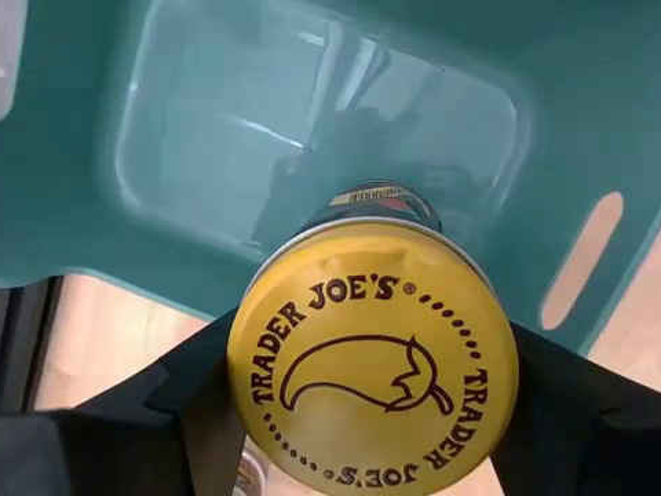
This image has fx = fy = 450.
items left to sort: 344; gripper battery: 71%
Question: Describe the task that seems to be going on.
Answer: The gripper seems to be moving a container into or out of a bin.

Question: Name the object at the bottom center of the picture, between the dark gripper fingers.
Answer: It is a Trader Joe's container with a round yellow lid.

Question: Tell me the distance from the camera to the spot at (503, 336). I need it in inches.
Answer: The camera depth at the spot at (503, 336) is 2.7 inches.

Question: Which is closer: the spot at (328, 69), the yellow lid at (371, 360)?
Answer: Between the spot at (328, 69) and the yellow lid at (371, 360), the one closer to the camera is the yellow lid at (371, 360).

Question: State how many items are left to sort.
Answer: There are 344 items left to sort.

Question: Not the pixel distance, the real one: how far is the spot at (263, 239) from the yellow lid at (371, 360)? I need it in inches.
Answer: The estimated distance from the yellow lid at (371, 360) to the spot at (263, 239) is 5.7 inches.

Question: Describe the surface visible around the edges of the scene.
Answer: It is a light, wood-toned surface.

